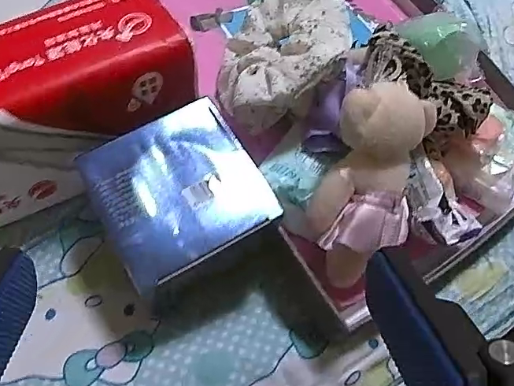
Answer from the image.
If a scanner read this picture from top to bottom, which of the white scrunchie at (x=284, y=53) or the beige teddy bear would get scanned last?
the beige teddy bear
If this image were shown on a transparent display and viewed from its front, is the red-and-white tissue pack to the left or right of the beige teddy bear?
left
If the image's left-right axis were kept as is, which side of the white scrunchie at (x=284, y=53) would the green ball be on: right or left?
right
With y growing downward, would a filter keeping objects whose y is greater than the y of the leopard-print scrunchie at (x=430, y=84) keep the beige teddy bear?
yes
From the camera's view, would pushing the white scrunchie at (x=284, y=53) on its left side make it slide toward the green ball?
yes
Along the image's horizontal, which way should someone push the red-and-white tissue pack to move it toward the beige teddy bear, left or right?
right
